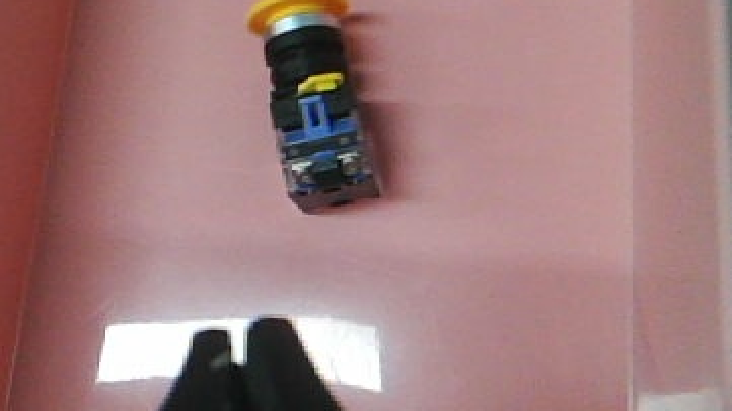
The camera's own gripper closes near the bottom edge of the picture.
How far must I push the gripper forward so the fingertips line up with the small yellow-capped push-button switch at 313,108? ~20.1cm
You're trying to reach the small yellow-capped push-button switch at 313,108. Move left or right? right
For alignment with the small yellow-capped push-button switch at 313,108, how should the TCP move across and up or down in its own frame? 2.2cm right / 3.4cm down
